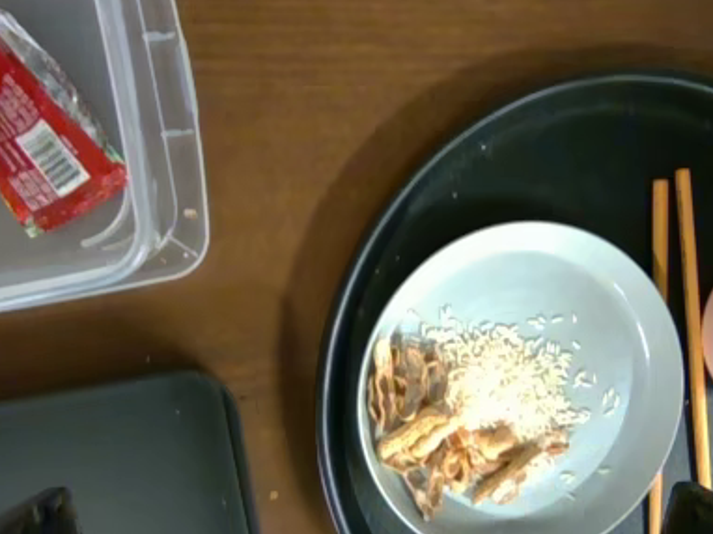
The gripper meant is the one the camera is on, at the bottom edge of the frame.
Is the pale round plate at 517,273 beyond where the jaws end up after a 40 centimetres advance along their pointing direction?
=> no
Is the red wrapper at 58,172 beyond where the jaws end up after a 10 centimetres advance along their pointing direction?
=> yes
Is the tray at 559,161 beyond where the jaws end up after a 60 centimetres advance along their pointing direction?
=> no
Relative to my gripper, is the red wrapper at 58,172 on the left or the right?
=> left
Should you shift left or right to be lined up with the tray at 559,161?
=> right
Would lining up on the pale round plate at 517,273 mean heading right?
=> yes
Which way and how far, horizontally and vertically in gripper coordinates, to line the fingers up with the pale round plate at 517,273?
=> right: 7.7 centimetres, then down: 6.1 centimetres
